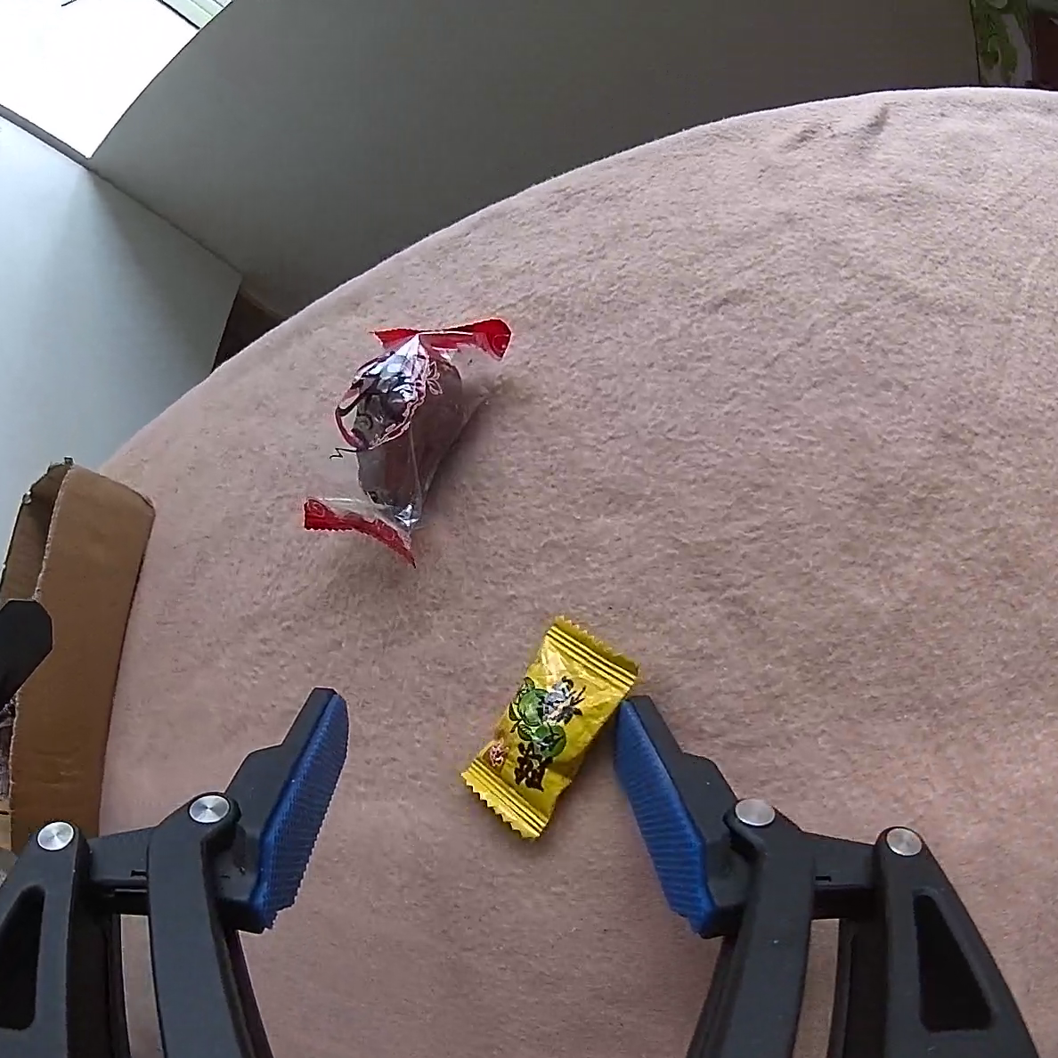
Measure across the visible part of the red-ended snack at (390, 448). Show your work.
Physical size ≈ 6.8 cm
Endpoints: (355, 530), (442, 329)
Size in pixels = √((442 - 355)² + (530 - 329)²) = 219 px
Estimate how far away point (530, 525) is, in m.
0.148
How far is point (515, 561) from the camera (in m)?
0.148
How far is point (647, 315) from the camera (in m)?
0.146
